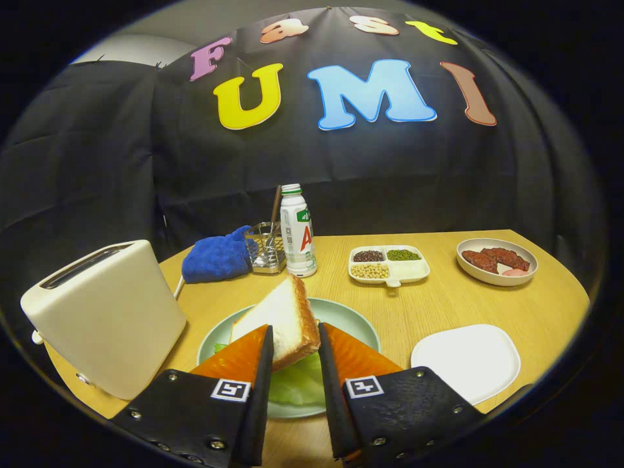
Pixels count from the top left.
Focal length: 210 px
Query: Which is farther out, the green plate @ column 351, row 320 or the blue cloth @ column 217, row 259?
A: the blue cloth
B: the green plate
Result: A
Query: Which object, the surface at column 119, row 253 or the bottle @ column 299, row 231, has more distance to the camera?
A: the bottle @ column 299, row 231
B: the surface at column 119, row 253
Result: A
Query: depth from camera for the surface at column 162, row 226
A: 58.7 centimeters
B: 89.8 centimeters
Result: B
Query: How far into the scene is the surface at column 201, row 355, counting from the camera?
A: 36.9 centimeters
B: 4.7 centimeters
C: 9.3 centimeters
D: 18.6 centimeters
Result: D
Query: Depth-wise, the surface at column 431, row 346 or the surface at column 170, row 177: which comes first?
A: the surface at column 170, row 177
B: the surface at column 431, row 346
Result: B
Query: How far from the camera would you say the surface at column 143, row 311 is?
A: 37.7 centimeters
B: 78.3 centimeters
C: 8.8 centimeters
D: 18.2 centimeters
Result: D
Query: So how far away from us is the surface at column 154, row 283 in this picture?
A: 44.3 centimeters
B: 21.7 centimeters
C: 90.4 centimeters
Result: B
